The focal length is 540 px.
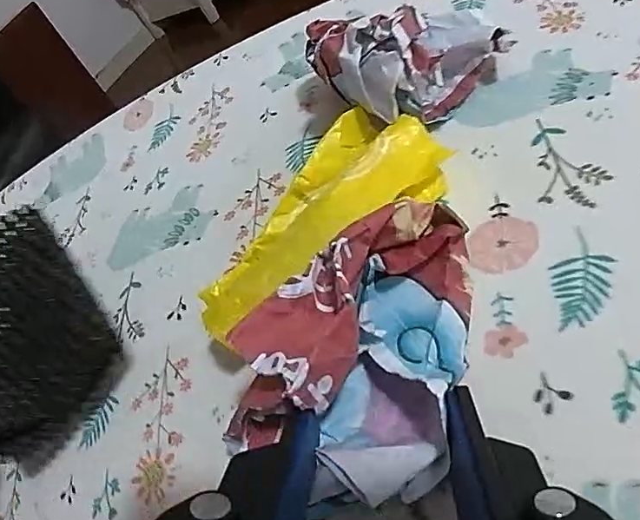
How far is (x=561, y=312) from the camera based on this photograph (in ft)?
0.44

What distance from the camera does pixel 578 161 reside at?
159 mm

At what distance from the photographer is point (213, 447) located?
0.526 feet

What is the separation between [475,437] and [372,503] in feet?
0.11

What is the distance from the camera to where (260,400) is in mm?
116

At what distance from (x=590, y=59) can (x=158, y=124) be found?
23.5cm

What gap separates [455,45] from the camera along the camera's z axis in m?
0.18

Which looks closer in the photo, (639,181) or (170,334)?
(639,181)

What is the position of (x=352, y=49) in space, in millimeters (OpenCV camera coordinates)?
(10, -73, 177)

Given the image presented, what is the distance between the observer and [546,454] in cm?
11.3

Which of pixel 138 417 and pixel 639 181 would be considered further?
pixel 138 417

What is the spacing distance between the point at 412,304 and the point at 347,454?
0.121 ft

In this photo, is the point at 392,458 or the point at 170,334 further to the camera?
the point at 170,334

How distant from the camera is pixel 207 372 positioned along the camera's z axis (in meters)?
0.18

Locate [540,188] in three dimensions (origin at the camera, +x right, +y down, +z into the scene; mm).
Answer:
(70, -23, 160)

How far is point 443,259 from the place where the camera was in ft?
0.42

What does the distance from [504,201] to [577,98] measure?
0.182ft

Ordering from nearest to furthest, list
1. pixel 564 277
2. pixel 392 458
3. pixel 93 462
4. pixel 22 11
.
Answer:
pixel 392 458
pixel 564 277
pixel 93 462
pixel 22 11

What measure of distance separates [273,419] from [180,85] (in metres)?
0.25

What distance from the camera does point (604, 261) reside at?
0.442ft

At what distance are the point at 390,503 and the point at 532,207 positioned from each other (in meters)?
0.10

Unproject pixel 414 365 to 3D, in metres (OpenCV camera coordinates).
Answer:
(0.020, 0.023, 0.113)

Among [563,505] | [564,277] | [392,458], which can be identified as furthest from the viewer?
[564,277]
